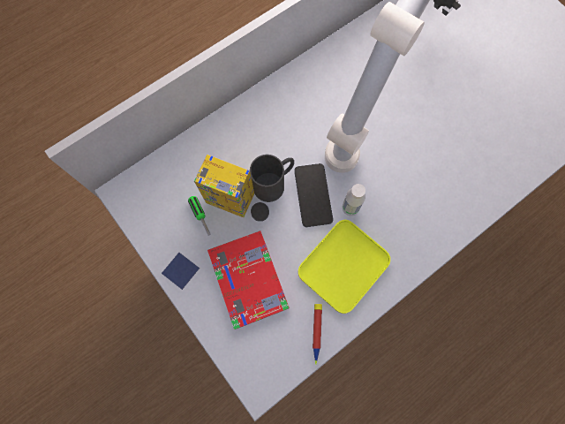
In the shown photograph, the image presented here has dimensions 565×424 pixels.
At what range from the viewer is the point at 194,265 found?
109.6 cm

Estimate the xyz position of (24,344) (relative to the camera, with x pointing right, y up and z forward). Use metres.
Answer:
(-0.995, -0.509, 1.869)

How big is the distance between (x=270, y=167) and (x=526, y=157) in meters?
0.64

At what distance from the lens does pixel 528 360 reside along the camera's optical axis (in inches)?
72.00

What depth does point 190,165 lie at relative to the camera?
1.17m

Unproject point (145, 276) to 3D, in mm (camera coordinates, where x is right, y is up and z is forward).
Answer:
(-554, -259, 1938)

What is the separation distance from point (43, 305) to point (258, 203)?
1.25 metres

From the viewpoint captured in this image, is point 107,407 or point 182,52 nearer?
point 107,407

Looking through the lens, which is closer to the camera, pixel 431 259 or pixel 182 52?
pixel 431 259

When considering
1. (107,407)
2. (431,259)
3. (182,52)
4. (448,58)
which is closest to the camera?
(431,259)

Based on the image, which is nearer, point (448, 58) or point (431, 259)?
point (431, 259)

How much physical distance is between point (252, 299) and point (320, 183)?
0.32 metres

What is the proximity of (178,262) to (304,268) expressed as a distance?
0.29m

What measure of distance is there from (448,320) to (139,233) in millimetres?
1310

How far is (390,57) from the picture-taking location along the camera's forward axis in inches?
33.33

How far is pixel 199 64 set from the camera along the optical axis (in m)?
1.03

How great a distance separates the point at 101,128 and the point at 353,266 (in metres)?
0.62

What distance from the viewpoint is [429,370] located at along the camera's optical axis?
1.82 metres

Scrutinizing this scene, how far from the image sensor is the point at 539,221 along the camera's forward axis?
198.6 centimetres

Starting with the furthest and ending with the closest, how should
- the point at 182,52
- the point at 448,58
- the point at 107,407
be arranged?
1. the point at 182,52
2. the point at 107,407
3. the point at 448,58

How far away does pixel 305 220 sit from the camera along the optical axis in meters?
1.12

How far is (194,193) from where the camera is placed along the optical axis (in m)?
1.15

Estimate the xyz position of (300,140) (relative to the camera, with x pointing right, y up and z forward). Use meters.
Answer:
(0.045, 0.178, 1.183)
